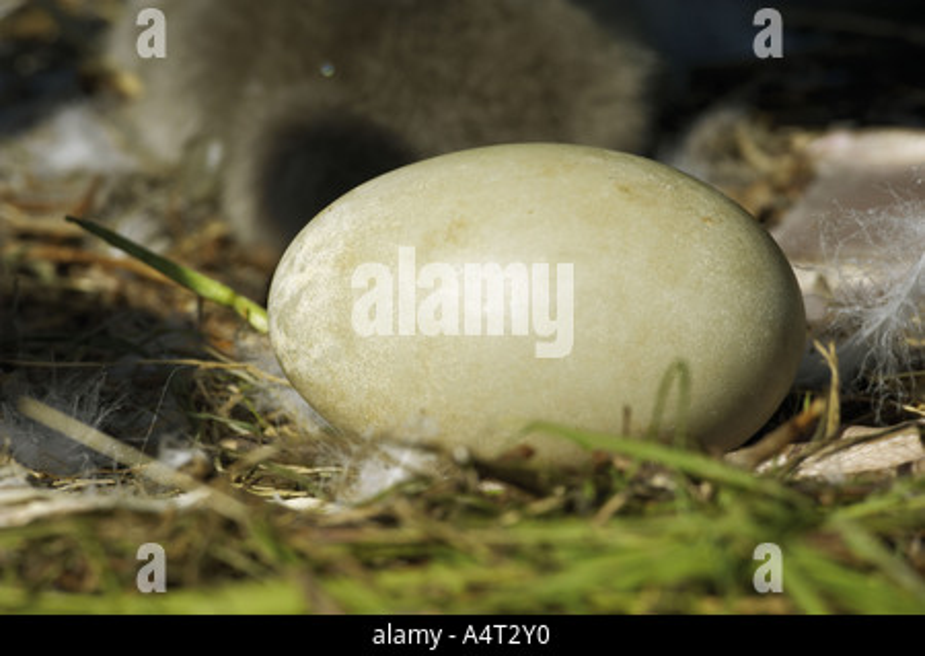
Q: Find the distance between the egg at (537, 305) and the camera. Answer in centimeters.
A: From where the picture was taken, the egg at (537, 305) is about 31.4 cm away.
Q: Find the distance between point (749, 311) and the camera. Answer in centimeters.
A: From where the picture was taken, point (749, 311) is about 32.3 cm away.
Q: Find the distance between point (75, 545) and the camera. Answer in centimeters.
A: From where the picture was taken, point (75, 545) is about 28.2 cm away.
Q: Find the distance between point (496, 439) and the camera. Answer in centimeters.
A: From where the picture was taken, point (496, 439) is about 32.0 cm away.
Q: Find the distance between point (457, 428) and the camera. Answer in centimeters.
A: From where the picture was taken, point (457, 428) is about 31.9 cm away.
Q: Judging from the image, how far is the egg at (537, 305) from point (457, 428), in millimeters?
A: The distance separating the egg at (537, 305) and point (457, 428) is roughly 31 mm.
